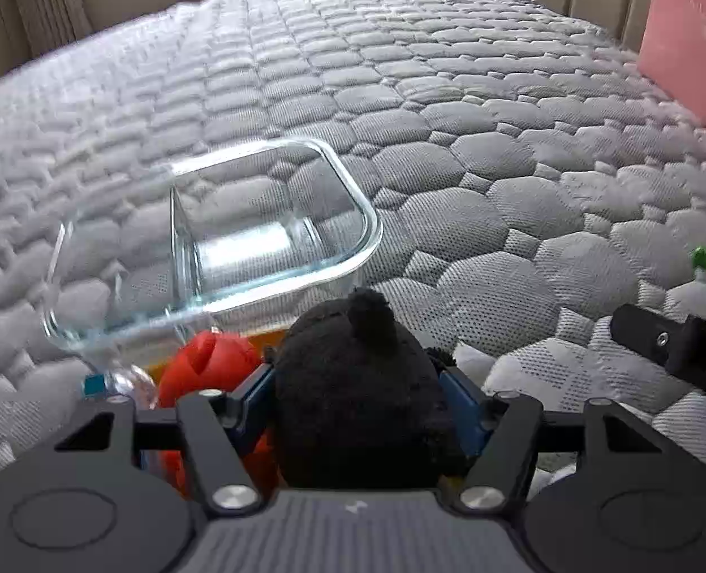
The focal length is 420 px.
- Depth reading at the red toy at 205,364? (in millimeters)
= 162
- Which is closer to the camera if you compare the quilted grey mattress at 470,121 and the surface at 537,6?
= quilted grey mattress at 470,121
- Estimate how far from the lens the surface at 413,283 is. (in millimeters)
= 252
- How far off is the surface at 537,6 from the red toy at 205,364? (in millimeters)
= 1040
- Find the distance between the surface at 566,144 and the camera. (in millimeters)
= 350
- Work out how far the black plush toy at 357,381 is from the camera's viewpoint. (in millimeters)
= 126
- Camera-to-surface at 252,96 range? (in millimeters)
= 449
